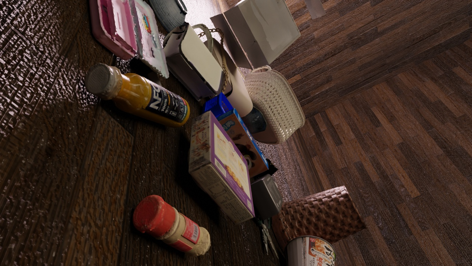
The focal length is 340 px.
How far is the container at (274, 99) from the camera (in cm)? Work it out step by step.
Endpoints: (267, 65), (267, 143)
Physical span ≈ 25.6 cm
Apparent span = 143 - 65 = 78 px
Distance = focal length × physical span / apparent span = 340 × 25.6 / 78 = 111.6 cm
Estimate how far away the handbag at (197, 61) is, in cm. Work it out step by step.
Endpoints: (168, 33), (215, 96)
Physical span ≈ 17.8 cm
Apparent span = √((215 - 168)² + (96 - 33)²) = 79 px
Distance = focal length × physical span / apparent span = 340 × 17.8 / 79 = 76.6 cm
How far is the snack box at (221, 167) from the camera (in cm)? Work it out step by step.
Endpoints: (190, 129), (254, 216)
Physical span ≈ 18.5 cm
Apparent span = √((254 - 190)² + (216 - 129)²) = 108 px
Distance = focal length × physical span / apparent span = 340 × 18.5 / 108 = 58.2 cm
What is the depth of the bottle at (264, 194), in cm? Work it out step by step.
Endpoints: (257, 179), (273, 215)
Physical span ≈ 9.9 cm
Apparent span = √((273 - 257)² + (215 - 179)²) = 39 px
Distance = focal length × physical span / apparent span = 340 × 9.9 / 39 = 86.3 cm
